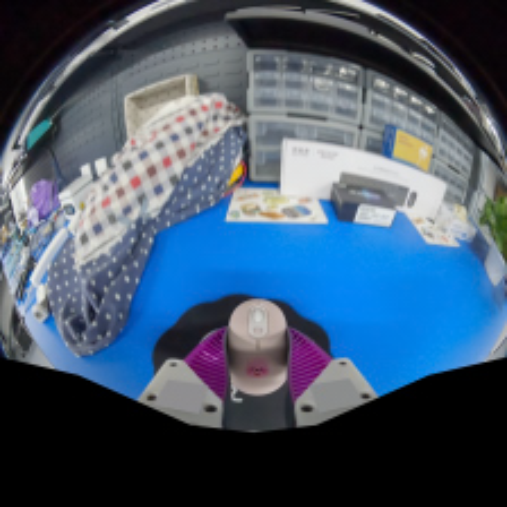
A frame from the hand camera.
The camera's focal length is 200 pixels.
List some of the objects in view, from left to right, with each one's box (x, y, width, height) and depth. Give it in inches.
1. navy polka dot cloth: [48, 127, 199, 231]; 8.1 in
2. checkered cloth: [75, 93, 169, 174]; 12.0 in
3. black mouse pad: [152, 294, 178, 79]; 9.3 in
4. purple object: [186, 328, 40, 73]; 3.9 in
5. sticker sheet: [226, 188, 102, 36]; 17.6 in
6. clear plastic drawer cabinet: [249, 115, 109, 66]; 16.9 in
7. white cardboard box: [281, 138, 165, 82]; 16.4 in
8. purple object: [287, 328, 46, 73]; 3.9 in
9. small black box: [330, 183, 66, 43]; 14.3 in

